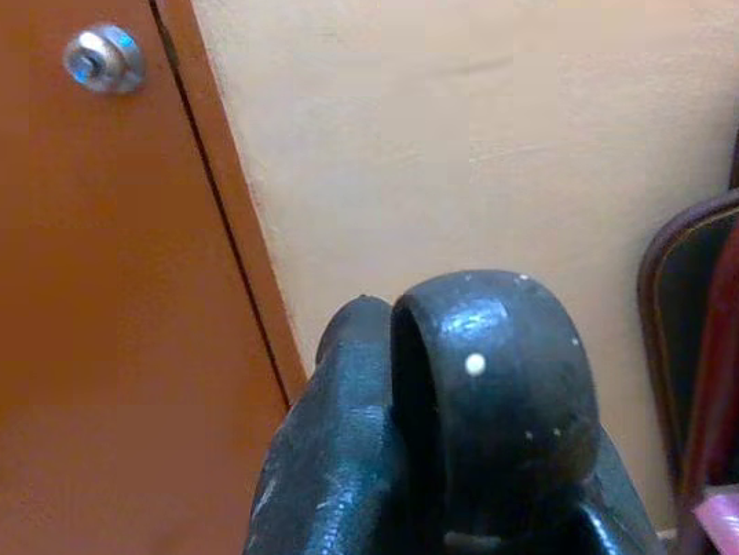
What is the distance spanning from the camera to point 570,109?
55.4 cm

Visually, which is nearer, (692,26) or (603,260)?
(692,26)

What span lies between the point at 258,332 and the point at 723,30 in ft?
1.892

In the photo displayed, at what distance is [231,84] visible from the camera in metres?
0.541

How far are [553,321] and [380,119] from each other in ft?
1.714

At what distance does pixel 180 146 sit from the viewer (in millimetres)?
558

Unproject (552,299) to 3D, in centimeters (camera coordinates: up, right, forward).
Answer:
(-0.3, 2.1, 6.3)

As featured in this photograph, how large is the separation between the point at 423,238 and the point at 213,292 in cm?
24.5

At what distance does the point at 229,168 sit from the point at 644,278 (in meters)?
0.459

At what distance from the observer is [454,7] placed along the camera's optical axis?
511 mm

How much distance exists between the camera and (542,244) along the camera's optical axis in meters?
0.615

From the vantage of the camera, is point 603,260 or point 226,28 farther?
point 603,260

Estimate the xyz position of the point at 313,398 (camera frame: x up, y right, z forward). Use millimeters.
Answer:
(-14, -7, 65)

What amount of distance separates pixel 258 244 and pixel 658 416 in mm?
527

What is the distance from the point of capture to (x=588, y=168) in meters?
0.580

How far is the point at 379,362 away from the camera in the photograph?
6.8 cm

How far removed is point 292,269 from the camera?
2.082 ft

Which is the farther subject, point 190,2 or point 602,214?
point 602,214

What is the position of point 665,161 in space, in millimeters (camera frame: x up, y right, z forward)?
(122, 311, 576)

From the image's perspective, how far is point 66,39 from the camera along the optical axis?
1.653 ft

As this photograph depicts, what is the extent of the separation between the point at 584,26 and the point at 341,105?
9.50 inches
